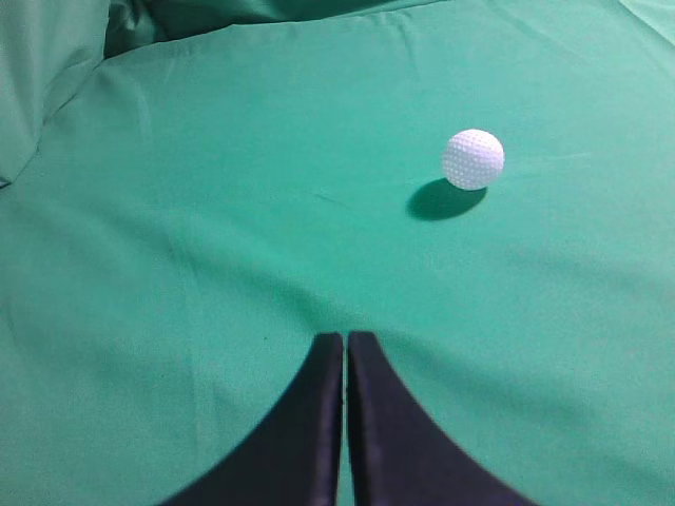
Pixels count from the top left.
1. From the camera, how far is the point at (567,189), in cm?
Depth: 34.1 cm.
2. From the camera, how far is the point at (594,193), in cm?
Depth: 33.6 cm.
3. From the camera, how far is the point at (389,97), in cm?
Depth: 44.5 cm.
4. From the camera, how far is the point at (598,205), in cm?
Depth: 32.8 cm.
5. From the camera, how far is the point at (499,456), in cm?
Depth: 23.1 cm.
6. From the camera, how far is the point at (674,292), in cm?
Depth: 27.7 cm.
